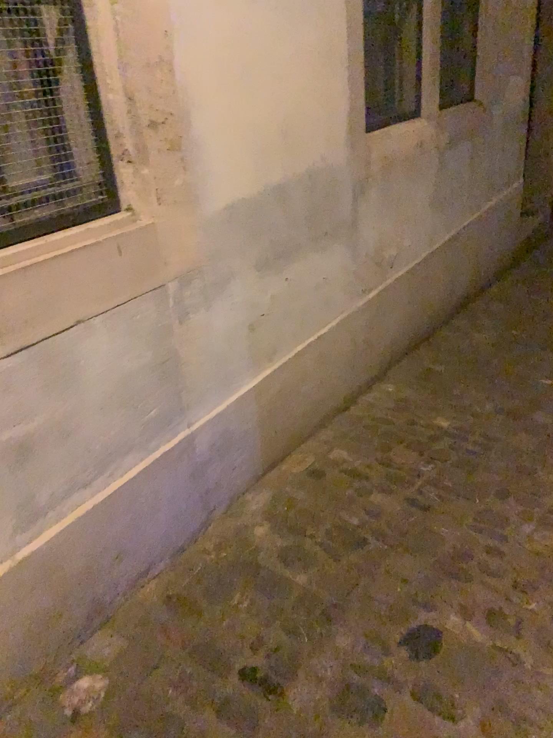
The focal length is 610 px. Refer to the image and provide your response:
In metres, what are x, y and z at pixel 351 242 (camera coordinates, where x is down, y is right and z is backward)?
(-0.47, 0.30, -2.41)

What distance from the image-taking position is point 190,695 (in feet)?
4.55

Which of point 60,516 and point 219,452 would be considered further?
point 219,452

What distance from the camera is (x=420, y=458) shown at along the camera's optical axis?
223cm

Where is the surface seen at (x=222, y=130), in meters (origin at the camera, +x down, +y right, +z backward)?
(-0.62, -0.14, -1.65)

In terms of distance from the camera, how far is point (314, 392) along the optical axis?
7.70ft

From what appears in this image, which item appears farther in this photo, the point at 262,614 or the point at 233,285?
the point at 233,285

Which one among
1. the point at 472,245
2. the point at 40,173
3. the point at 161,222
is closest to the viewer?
the point at 40,173

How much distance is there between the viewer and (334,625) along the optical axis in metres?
1.55

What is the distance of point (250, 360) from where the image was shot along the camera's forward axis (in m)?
1.97

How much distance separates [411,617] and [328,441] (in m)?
0.88

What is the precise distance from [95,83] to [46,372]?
65 cm

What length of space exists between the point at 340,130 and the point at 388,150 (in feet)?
1.59

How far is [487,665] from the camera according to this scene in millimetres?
1410

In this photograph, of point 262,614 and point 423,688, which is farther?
point 262,614

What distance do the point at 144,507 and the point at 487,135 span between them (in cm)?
318

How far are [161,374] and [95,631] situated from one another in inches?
26.1

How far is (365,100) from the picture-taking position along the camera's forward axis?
2.44 metres

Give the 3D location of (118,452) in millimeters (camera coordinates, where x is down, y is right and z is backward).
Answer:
(231, -396, -1542)

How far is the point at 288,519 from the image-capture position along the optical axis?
1.93 metres

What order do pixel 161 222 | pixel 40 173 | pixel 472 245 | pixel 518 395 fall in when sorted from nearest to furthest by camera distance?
1. pixel 40 173
2. pixel 161 222
3. pixel 518 395
4. pixel 472 245

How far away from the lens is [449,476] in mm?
2121

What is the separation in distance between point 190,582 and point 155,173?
1.08 meters
